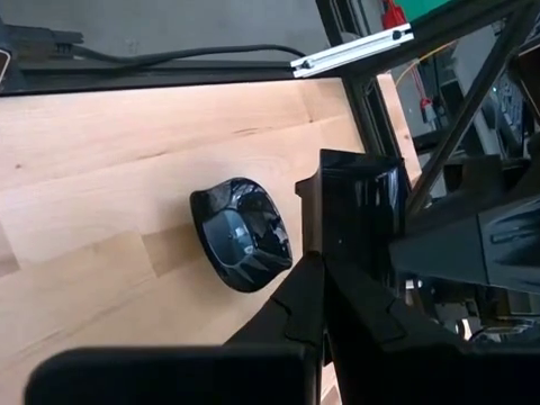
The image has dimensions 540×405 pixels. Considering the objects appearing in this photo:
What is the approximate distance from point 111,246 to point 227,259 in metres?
0.077

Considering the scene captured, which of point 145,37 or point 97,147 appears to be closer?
point 97,147

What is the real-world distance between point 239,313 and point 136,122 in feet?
0.546

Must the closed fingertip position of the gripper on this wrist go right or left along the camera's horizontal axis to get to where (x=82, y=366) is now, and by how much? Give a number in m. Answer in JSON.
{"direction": "left", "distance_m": 0.035}

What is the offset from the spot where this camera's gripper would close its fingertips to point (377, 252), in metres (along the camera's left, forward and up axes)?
(-0.018, 0.010, 0.002)

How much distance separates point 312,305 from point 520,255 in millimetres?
93

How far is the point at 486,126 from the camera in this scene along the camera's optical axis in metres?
0.798

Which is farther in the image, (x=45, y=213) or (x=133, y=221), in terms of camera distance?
(x=133, y=221)

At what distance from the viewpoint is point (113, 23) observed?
0.266 meters

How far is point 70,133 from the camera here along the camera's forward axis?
234 mm

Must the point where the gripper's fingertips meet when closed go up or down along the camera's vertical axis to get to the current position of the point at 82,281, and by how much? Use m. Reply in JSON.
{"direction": "down", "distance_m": 0.028}

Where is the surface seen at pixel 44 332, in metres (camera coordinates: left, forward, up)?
(0.122, 0.204, -0.071)

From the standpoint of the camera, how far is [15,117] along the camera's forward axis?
0.214 meters

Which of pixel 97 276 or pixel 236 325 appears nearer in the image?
pixel 97 276

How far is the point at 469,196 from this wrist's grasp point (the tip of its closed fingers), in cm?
6.2

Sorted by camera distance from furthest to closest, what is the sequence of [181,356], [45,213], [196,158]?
1. [196,158]
2. [45,213]
3. [181,356]

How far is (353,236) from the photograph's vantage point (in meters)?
0.116

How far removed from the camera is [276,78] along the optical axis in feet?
1.290

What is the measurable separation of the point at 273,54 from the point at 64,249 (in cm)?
29.0

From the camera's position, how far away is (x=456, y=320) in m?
0.497

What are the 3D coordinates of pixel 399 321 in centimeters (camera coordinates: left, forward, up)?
(-2.3, 6.3, -2.1)

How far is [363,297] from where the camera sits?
73 millimetres

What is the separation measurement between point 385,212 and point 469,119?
1.199 feet

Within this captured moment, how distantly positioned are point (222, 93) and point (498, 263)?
0.271m

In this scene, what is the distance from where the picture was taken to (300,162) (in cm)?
39.5

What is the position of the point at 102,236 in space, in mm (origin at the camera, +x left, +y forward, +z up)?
(105, 236, -22)

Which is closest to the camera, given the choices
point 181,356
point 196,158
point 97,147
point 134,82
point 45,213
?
point 181,356
